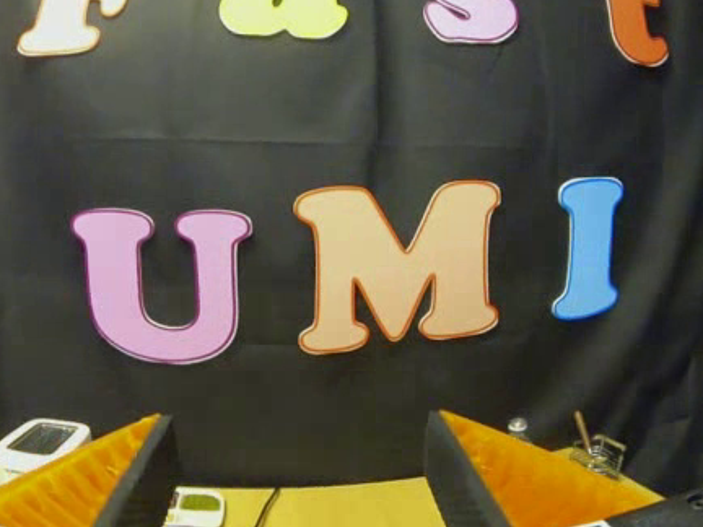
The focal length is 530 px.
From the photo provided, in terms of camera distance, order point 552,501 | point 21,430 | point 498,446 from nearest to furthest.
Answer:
1. point 552,501
2. point 498,446
3. point 21,430

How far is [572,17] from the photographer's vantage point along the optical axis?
2.637 feet

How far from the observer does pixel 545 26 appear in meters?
0.81

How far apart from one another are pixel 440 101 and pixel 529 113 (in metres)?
0.16

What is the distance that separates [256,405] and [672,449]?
84.7 cm

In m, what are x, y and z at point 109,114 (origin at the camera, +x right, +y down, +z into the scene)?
(-0.403, -0.273, 0.766)

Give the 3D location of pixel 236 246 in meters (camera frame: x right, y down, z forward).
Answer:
(-0.179, -0.028, 0.800)

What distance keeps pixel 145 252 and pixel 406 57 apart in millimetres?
567

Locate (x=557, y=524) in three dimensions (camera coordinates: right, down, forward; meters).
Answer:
(0.040, 0.058, 0.083)

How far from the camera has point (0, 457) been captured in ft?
1.98

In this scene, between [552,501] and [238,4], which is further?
[238,4]

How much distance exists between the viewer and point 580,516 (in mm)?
85

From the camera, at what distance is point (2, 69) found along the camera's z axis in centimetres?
73.8

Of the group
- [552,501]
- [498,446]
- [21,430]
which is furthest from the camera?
[21,430]

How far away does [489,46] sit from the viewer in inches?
31.99

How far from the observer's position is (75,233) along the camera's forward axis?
2.537ft

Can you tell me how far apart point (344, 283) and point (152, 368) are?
35.7 centimetres

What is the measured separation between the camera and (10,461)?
0.60 metres

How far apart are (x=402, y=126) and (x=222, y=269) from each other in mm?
390

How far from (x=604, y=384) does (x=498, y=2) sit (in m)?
0.83

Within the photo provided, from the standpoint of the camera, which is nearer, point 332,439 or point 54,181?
point 54,181

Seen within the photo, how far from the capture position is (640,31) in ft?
2.60

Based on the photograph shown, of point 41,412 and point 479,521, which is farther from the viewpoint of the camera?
point 41,412
